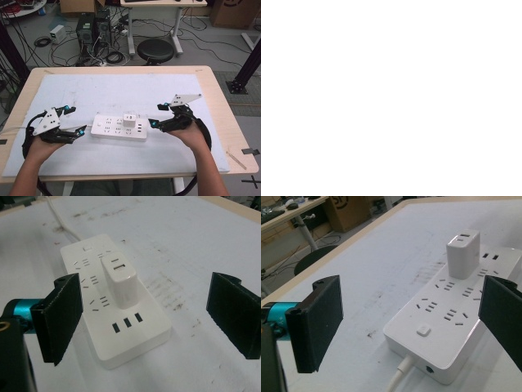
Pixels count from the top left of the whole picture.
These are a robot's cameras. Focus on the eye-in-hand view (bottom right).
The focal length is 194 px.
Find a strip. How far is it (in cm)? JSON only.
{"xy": [447, 325], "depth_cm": 20.6}
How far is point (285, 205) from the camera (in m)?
1.43
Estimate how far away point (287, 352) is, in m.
0.27
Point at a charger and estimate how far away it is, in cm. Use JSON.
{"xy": [463, 254], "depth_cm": 23.4}
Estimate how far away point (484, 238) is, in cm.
37.9
